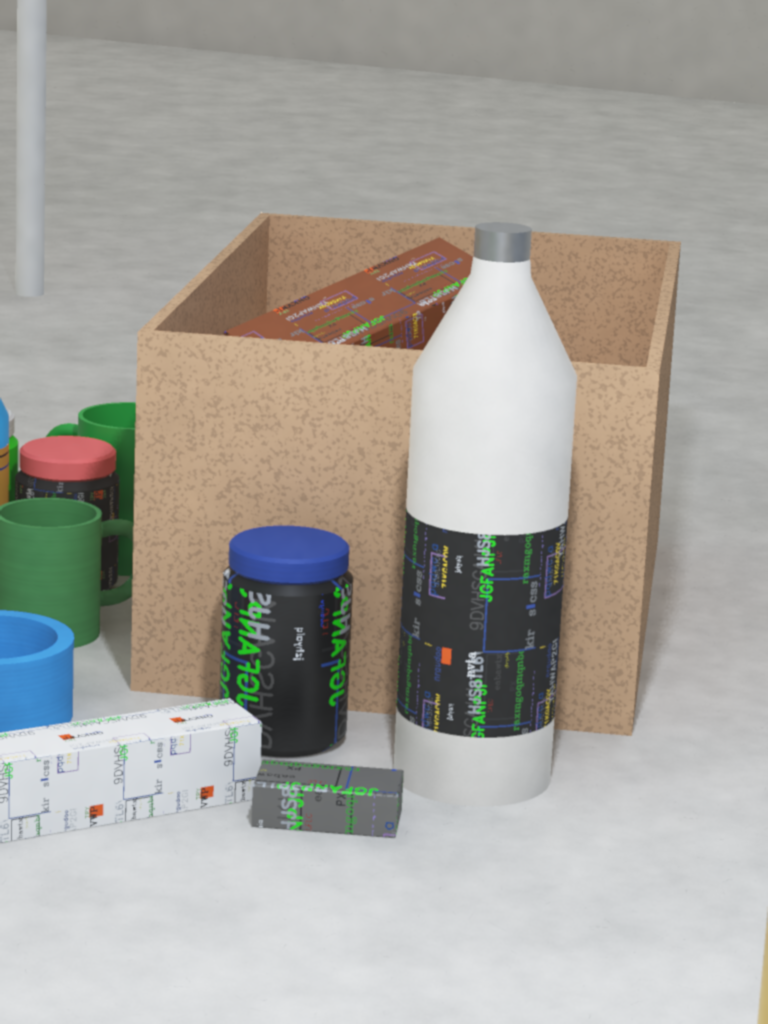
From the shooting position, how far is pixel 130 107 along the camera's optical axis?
3907 millimetres

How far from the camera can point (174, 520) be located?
1589mm

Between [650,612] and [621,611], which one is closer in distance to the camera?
[621,611]

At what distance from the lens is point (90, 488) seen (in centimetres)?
175.8

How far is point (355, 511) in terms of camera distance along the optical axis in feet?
5.158

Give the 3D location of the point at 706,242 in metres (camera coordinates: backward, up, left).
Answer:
(-3.098, 0.308, -0.369)

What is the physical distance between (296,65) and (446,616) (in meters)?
3.096

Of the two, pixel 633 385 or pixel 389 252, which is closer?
pixel 633 385

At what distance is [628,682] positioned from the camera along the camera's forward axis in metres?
1.579

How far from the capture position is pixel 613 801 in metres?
1.491

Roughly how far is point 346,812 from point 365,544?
20.5cm

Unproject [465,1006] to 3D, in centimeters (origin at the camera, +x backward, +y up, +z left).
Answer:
(-124.8, -22.8, -3.8)

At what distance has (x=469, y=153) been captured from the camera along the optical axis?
11.946 ft

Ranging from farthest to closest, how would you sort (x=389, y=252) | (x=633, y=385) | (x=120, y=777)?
(x=389, y=252), (x=633, y=385), (x=120, y=777)

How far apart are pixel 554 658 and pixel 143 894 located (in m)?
0.273

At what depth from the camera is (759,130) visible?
396.7cm

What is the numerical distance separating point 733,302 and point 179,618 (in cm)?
130.4
